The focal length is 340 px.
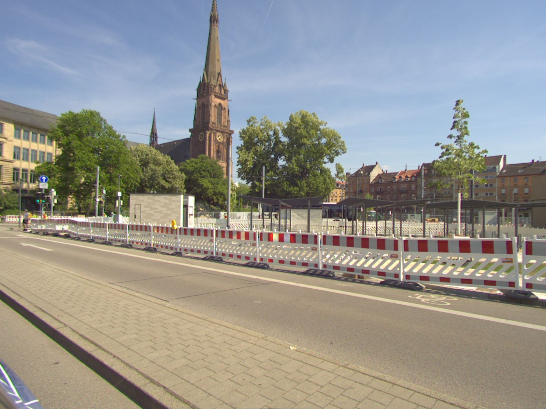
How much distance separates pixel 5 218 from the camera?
161 ft

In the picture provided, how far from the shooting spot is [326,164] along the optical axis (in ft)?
206

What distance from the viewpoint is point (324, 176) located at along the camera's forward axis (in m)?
62.3

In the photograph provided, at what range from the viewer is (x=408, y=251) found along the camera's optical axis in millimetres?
7477

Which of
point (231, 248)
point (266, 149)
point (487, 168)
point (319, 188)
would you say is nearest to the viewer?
point (487, 168)

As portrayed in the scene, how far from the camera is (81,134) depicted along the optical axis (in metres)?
62.0

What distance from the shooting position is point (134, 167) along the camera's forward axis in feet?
223

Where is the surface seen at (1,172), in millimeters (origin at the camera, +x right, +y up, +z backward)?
(-53361, 6069, -67038)

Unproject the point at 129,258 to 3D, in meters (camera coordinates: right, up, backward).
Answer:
(-4.95, -1.82, -11.79)

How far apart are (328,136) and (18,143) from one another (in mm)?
63382

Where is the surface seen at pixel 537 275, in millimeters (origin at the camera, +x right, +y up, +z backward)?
(7675, -2006, -9845)

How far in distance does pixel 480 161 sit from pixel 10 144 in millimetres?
83012

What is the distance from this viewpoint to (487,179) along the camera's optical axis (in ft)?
38.7

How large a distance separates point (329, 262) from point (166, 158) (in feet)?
240

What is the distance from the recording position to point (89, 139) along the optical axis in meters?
62.1

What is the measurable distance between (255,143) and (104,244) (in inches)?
1967

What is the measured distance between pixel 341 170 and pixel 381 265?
2152 inches

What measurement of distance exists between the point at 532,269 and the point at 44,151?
88.7 metres

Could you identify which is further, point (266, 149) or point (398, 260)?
point (266, 149)

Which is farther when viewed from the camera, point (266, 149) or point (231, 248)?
point (266, 149)

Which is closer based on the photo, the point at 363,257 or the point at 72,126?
the point at 363,257

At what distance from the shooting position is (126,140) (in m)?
68.8

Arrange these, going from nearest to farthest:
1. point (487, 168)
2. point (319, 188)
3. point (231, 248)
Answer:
1. point (487, 168)
2. point (231, 248)
3. point (319, 188)
